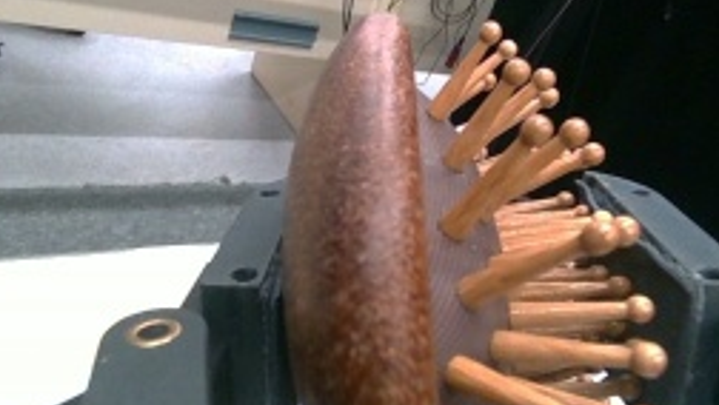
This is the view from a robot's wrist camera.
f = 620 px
what depth is point x=101, y=144 at
[m] Round it.
About 1.5 m from the camera.

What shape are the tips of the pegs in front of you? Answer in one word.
Round

Estimate how far point x=101, y=144 lies from the brush at pixel x=363, y=286 in the physical scene. [m] Round it.
Around 1.5 m, point to point.

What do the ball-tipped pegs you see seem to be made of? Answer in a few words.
Light brown wood

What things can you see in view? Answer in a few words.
Brush with ball-tipped pegs, dark gripper parts, wires

How long would a straight line from point x=72, y=260 to point x=372, y=221 be? [m] Round it.
0.3 m

